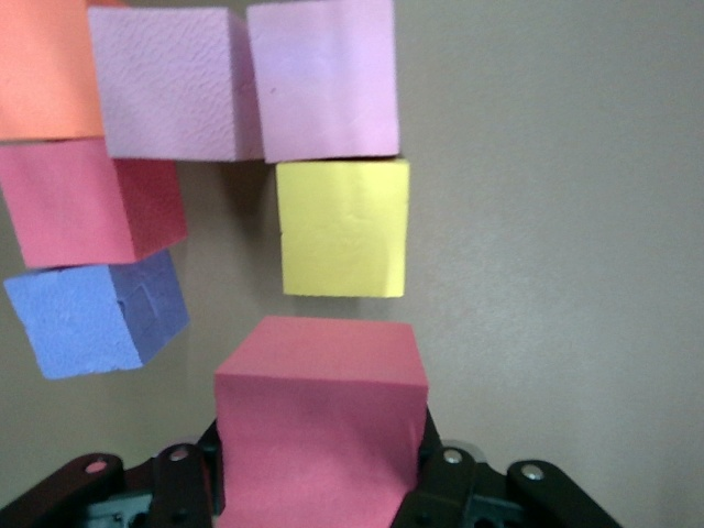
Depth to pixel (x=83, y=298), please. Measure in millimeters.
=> 212 mm
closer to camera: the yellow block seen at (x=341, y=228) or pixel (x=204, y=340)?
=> the yellow block seen at (x=341, y=228)
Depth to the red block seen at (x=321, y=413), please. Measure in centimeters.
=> 11.7 cm
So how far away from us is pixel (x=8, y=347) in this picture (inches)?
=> 11.7 in
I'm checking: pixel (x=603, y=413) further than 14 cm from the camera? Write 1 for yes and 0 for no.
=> 1
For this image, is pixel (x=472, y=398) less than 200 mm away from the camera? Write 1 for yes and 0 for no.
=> 0
